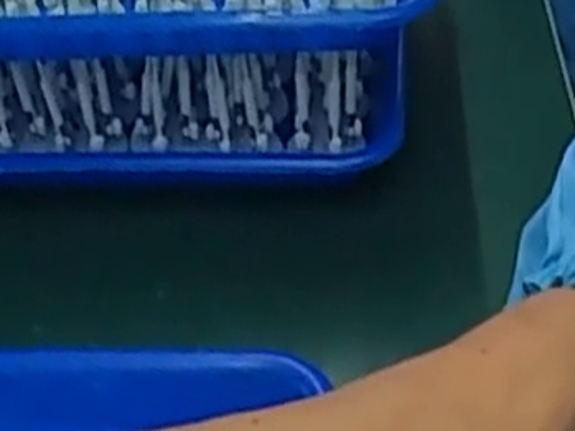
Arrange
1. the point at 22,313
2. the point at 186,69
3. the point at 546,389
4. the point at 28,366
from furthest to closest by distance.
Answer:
the point at 22,313
the point at 186,69
the point at 28,366
the point at 546,389

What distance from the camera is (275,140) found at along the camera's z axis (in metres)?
0.56

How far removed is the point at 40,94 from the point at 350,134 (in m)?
0.15

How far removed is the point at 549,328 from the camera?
238 mm

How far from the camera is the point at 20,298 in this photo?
0.61 metres

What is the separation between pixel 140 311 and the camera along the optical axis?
59.7 centimetres

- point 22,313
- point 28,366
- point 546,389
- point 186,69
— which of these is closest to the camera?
point 546,389

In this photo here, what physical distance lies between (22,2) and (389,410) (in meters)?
0.36

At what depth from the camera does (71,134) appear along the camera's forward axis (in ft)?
1.84

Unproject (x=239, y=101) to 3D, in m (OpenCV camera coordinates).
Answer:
(-0.023, -0.055, 0.548)

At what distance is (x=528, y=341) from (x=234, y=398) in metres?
0.20

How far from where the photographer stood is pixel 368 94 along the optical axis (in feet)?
1.87

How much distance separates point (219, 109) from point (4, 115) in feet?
0.36

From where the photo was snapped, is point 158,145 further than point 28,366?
Yes

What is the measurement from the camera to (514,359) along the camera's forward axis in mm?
228

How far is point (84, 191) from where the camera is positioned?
1.803 feet

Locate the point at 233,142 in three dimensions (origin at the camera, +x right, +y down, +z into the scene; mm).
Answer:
(-26, -35, 545)

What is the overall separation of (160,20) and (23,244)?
17.0 cm

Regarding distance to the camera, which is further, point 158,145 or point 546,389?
point 158,145

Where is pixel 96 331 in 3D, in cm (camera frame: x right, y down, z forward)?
(-10.2, 6.1, 61.0)

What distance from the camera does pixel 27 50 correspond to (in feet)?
1.62

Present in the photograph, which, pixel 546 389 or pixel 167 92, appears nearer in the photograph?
pixel 546 389

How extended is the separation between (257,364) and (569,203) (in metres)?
0.17
